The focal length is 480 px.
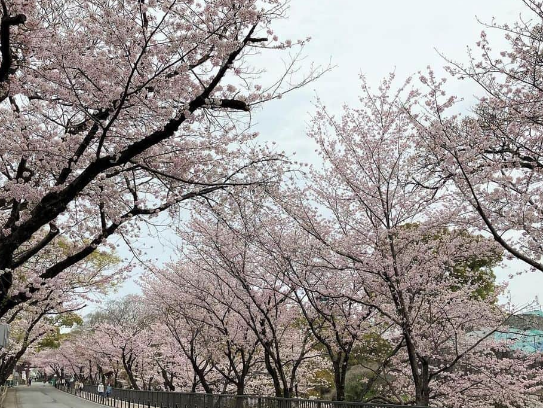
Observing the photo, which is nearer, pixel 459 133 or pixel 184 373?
pixel 459 133

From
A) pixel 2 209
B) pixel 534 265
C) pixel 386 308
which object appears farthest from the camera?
pixel 386 308

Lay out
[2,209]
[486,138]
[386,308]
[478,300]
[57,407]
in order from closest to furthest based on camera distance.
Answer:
[486,138]
[2,209]
[386,308]
[478,300]
[57,407]

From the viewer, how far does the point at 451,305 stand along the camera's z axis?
1408 centimetres

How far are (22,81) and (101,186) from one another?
2.33 metres

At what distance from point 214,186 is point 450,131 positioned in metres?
5.09

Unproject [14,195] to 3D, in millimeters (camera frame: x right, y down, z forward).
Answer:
(-4365, -146, 8068)

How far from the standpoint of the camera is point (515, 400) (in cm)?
1460

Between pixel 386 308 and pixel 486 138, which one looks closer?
pixel 486 138

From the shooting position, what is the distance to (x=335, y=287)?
630 inches

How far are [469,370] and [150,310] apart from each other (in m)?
22.1

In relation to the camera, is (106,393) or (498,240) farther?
(106,393)

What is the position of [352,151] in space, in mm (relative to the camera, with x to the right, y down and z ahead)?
(2317, -1489, 13888)

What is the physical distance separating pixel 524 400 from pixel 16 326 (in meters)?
27.8

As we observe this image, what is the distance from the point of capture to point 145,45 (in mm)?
6028

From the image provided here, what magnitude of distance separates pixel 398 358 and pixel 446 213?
19.3 ft

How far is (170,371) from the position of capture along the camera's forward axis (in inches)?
1450

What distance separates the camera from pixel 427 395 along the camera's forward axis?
13.1m

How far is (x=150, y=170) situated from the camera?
7752 mm

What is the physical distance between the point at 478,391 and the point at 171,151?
1188 centimetres

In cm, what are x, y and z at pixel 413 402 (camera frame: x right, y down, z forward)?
(431, 601, 1454)

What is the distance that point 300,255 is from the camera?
15514mm

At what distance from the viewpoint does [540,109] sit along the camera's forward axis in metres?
8.24
